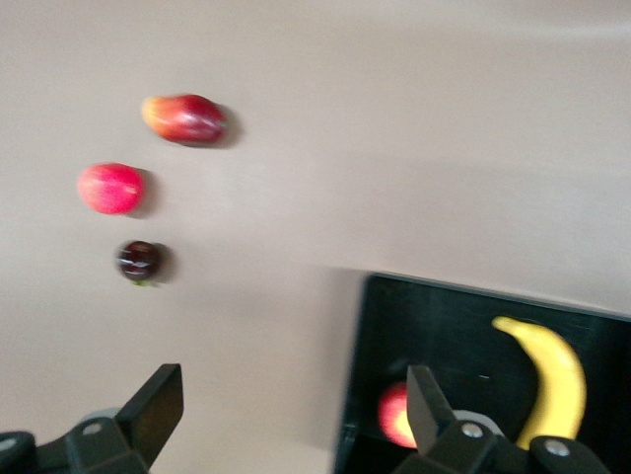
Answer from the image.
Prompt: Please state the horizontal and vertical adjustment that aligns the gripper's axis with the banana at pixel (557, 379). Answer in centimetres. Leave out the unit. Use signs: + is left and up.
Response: (-27.9, -11.6)

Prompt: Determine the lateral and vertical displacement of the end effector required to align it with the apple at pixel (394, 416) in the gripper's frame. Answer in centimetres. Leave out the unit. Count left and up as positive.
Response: (-9.7, -16.1)

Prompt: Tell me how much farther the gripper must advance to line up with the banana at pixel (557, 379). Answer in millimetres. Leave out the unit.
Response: 253

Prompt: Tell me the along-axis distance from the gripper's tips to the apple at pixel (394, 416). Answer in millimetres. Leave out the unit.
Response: 258

